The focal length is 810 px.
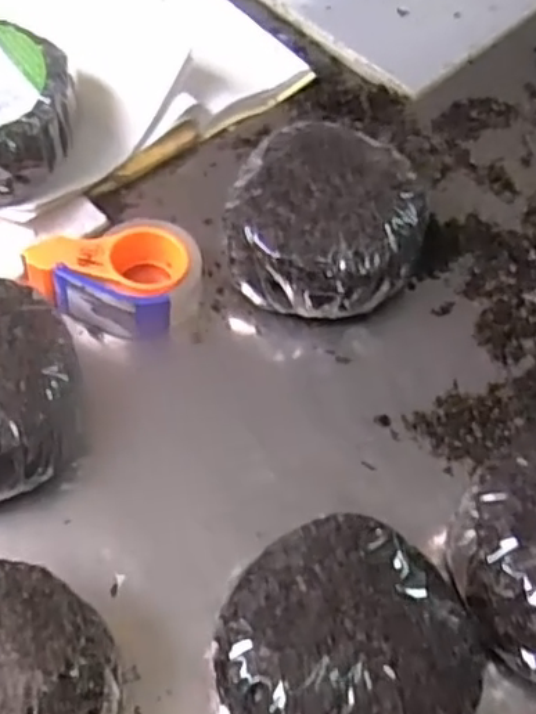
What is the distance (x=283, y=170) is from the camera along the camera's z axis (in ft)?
2.59

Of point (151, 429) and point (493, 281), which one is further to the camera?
point (493, 281)

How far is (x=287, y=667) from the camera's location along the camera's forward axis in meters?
0.55

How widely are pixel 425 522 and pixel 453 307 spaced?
23.4 cm

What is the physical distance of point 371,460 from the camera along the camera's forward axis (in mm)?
748

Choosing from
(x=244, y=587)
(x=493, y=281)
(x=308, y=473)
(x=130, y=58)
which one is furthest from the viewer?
(x=130, y=58)

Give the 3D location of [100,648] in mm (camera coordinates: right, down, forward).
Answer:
(-118, 205, 573)

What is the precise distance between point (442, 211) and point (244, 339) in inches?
10.70

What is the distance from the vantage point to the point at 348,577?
589 millimetres

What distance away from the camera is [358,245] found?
74.8 centimetres

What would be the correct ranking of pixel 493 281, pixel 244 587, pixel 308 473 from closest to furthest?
pixel 244 587 → pixel 308 473 → pixel 493 281

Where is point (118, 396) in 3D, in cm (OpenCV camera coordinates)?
(-14.4, 3.8, 78.5)

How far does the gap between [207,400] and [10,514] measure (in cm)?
20.2

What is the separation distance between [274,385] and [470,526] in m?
0.23

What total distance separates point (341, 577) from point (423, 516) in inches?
6.40

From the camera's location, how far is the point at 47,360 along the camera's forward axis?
69.0 centimetres

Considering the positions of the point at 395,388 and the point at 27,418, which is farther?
the point at 395,388

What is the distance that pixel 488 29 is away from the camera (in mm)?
1054

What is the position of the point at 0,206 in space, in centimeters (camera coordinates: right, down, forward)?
(-26.8, -15.0, 81.2)

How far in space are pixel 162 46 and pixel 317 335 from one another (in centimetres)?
44.5

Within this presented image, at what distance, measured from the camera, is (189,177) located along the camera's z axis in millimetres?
904

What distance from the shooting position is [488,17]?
1.06 meters

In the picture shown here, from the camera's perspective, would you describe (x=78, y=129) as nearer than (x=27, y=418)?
No
